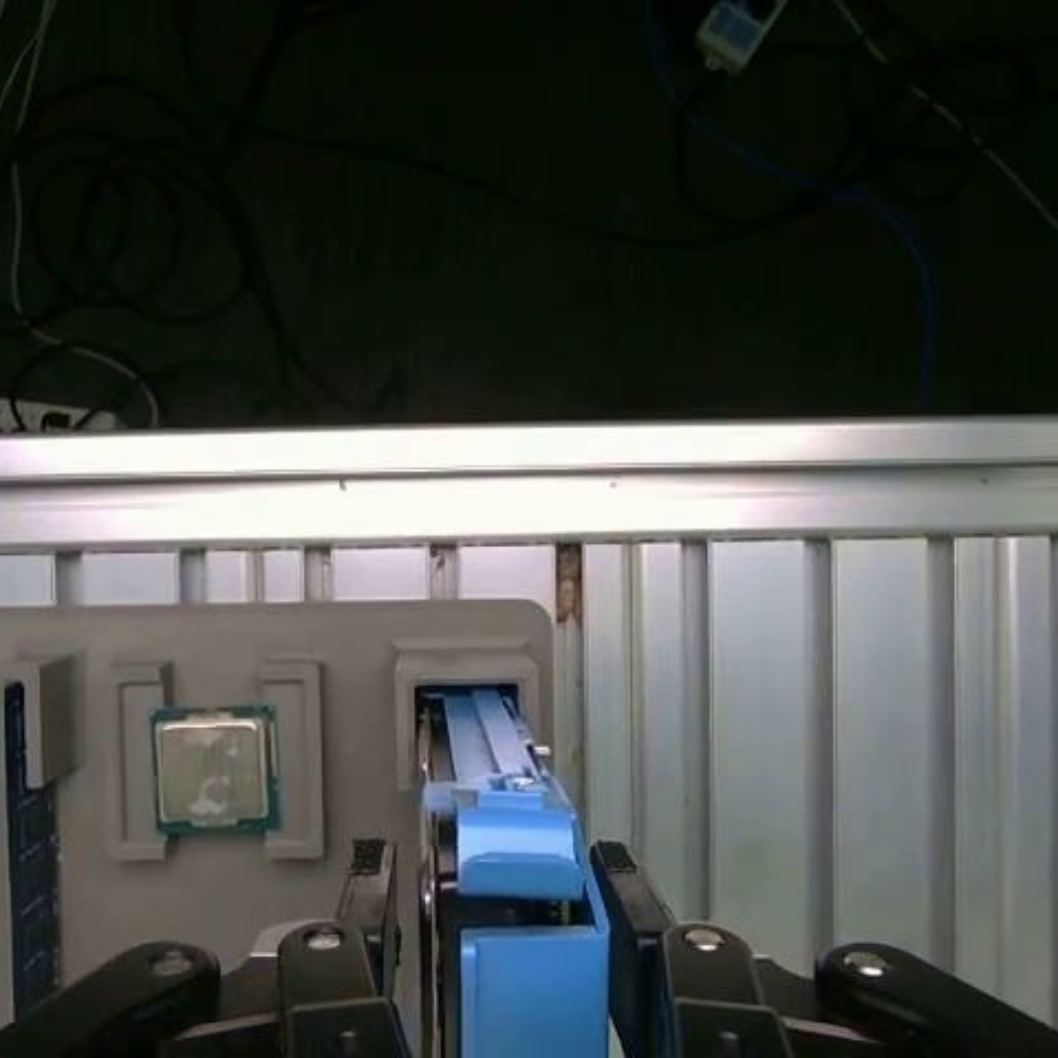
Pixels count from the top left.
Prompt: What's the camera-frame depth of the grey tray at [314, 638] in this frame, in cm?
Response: 26.7 centimeters

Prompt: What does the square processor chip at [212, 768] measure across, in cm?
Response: 3.6 centimeters

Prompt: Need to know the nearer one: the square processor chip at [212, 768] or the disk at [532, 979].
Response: the disk

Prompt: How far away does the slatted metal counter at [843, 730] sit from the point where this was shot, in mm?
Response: 278 millimeters

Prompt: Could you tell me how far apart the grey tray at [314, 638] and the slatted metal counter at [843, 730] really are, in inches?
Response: 6.7 inches

